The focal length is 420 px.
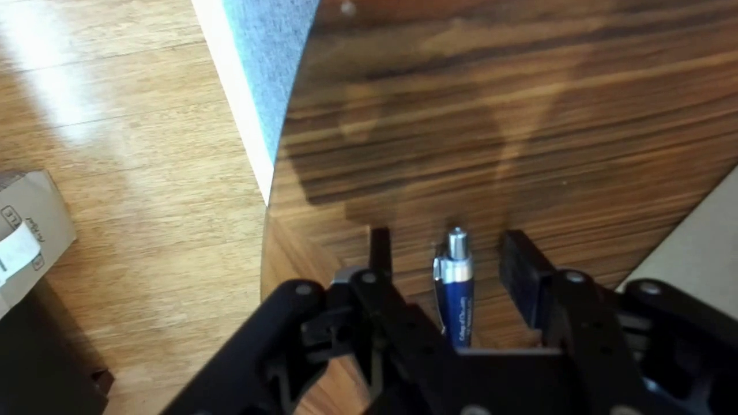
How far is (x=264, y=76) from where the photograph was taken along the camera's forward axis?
1.956 feet

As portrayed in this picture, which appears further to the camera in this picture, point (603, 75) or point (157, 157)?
point (157, 157)

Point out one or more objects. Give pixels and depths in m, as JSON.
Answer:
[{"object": "blue pen", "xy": [459, 309], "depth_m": 0.170}]

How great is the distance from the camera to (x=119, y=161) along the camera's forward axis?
1074 millimetres

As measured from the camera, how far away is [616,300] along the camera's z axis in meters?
0.12

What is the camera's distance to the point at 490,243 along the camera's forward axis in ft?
0.56

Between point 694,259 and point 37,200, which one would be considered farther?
point 37,200

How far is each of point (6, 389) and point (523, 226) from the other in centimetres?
136.7

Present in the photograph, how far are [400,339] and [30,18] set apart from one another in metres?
1.17

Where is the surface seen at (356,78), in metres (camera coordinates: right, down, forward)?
(-0.005, -0.042, 0.133)

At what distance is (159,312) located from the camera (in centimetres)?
133.9

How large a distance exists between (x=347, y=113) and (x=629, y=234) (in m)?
0.13

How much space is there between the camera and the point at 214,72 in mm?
987

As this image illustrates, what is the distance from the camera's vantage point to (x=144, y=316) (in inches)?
52.65

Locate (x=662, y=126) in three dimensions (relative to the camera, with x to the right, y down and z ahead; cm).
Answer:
(10.4, -3.0, 15.2)

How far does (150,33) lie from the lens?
935mm

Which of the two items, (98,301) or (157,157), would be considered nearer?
(157,157)

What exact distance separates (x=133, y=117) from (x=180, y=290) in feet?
1.80
